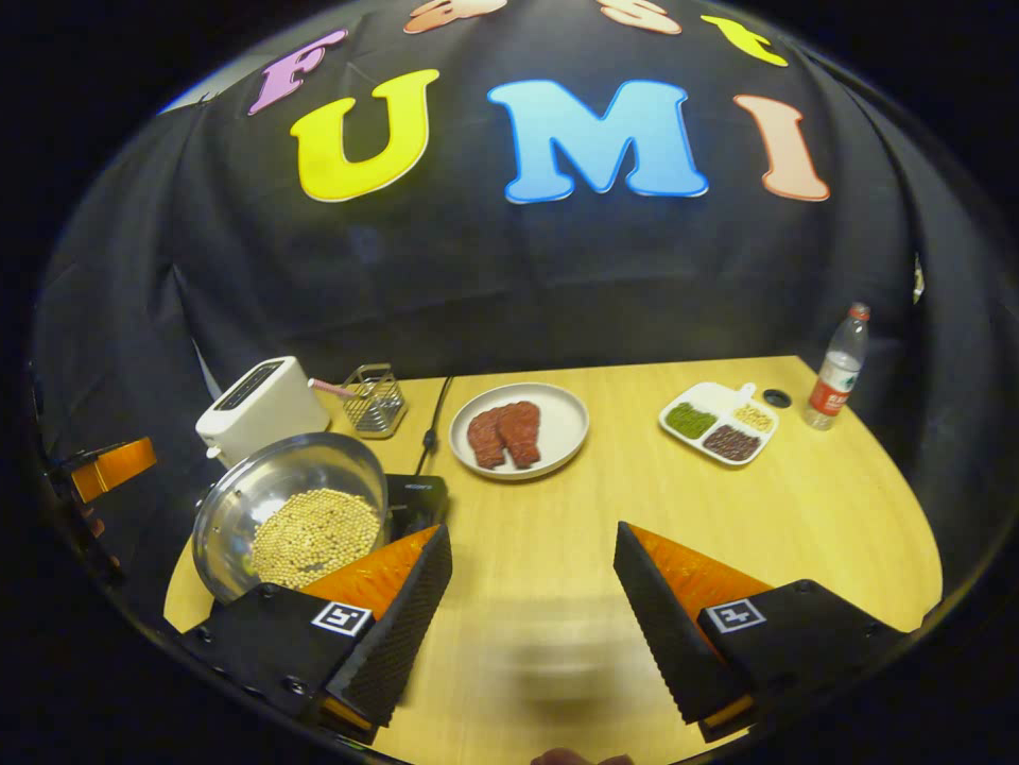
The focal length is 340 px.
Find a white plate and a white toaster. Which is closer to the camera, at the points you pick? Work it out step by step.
White plate: at (565, 421), depth ~ 52.6 cm
White toaster: at (268, 410), depth ~ 42.9 cm
Depths: 42.9 < 52.6
Closer: white toaster
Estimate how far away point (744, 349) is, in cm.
62.6
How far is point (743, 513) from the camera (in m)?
0.322
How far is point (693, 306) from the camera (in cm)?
58.9
